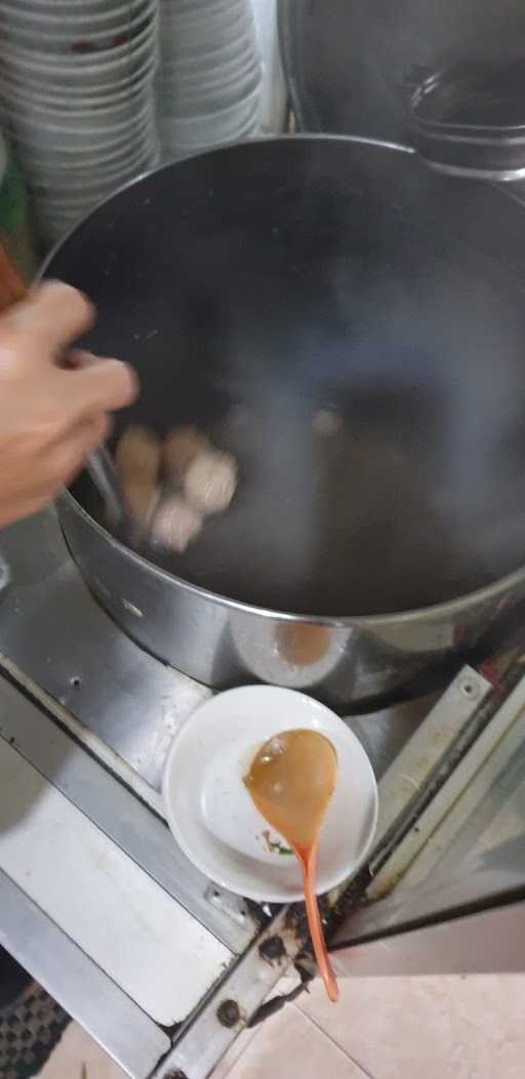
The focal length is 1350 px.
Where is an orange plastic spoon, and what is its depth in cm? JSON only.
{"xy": [298, 813], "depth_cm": 86.0}
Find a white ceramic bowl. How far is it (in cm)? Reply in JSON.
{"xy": [233, 810], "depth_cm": 88.0}
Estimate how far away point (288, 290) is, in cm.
109.9
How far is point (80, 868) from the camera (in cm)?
87.0
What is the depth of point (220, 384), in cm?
112.0
